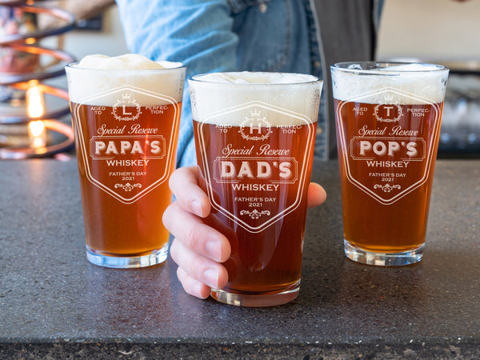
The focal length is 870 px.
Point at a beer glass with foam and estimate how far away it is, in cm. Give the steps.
Position in the image: (258, 176)
Opposite edges: (251, 74), (264, 306)
Span in pixels = √((264 - 251)² + (306 - 74)²) = 232 px
Real span ≈ 14.9 cm
Distance = focal length × real span / span in pixels = 870 × 14.9 / 232 = 55.9 cm
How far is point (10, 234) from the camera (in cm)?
72.1
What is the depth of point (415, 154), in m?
0.624
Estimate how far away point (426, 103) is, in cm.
61.8
